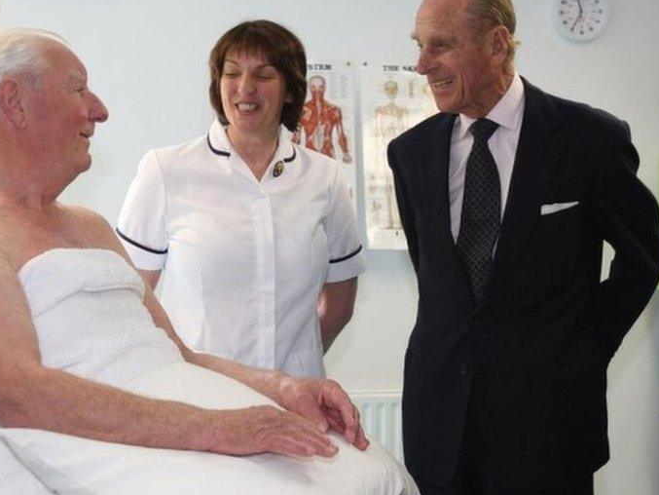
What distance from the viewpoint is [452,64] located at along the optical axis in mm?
2309

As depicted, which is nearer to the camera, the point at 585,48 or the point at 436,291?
the point at 436,291

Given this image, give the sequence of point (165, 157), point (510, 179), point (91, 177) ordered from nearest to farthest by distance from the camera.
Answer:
point (510, 179), point (165, 157), point (91, 177)

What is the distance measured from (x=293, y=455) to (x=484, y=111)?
1028mm

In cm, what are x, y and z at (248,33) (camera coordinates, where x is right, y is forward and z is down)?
(-18, 261, -47)

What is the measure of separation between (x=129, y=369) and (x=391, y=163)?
98 centimetres

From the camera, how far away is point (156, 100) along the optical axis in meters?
3.91

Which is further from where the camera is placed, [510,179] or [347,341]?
[347,341]

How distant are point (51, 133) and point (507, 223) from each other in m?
0.87

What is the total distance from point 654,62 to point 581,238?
2293mm

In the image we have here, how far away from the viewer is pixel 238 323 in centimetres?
252

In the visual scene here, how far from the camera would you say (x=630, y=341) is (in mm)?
4351

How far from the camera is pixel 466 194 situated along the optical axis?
7.46 ft

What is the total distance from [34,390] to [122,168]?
8.00 feet

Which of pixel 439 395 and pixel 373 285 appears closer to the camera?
pixel 439 395

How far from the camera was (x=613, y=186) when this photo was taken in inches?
89.1

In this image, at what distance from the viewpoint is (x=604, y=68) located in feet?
14.1

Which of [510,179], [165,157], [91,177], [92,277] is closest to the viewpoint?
[92,277]

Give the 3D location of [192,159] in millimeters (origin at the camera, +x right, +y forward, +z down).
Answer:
(-304, 2621, -195)

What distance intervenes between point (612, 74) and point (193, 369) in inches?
117

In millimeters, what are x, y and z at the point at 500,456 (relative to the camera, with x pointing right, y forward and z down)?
(321, 2239, 392)

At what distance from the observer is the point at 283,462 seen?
1.51 meters

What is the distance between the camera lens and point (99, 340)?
1.68m
